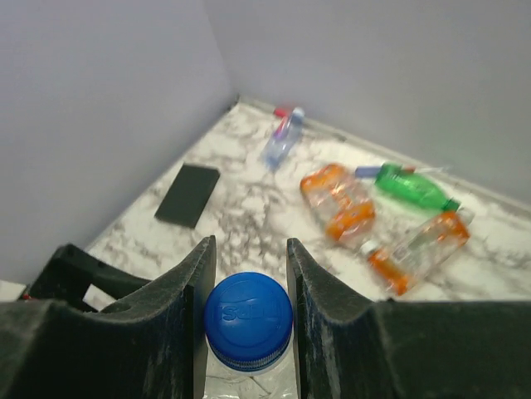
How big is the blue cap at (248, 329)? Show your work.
True size ≈ 3.1 cm
Endpoints: (248, 272), (248, 371)
Apparent size = 371 - 272 = 99 px
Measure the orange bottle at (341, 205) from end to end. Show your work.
True size ≈ 15.7 cm
Endpoints: (320, 169), (360, 237)
Apparent size = √((360 - 320)² + (237 - 169)²) = 79 px
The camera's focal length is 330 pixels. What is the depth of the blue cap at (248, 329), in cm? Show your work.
Depth = focal length × true size / apparent size = 330 × 3.1 / 99 = 10.3 cm
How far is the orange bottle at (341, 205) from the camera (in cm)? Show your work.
Depth = focal length × true size / apparent size = 330 × 15.7 / 79 = 65.6 cm
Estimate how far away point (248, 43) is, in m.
0.79
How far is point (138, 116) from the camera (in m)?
0.78
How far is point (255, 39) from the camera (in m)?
0.76
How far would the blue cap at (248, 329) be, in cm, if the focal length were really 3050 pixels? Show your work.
Depth = focal length × true size / apparent size = 3050 × 3.1 / 99 = 95.5 cm
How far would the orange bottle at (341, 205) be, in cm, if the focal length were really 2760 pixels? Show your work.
Depth = focal length × true size / apparent size = 2760 × 15.7 / 79 = 548.5 cm
